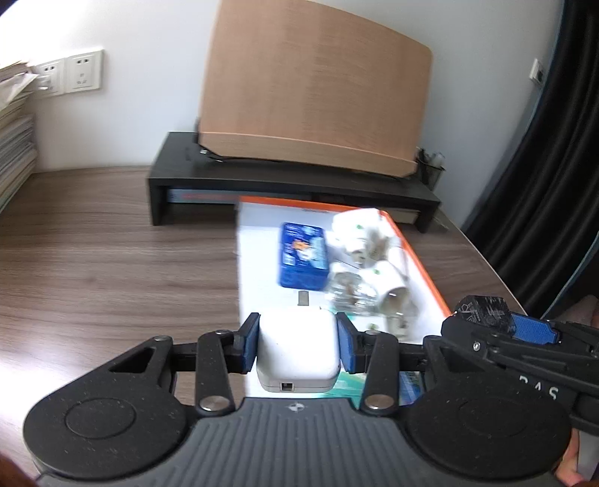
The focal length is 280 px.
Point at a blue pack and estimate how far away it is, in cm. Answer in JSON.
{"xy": [302, 247], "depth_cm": 33.5}
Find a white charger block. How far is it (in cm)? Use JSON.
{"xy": [298, 342], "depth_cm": 12.3}
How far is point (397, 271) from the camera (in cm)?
31.2
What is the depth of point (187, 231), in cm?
36.3
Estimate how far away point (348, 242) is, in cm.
33.4
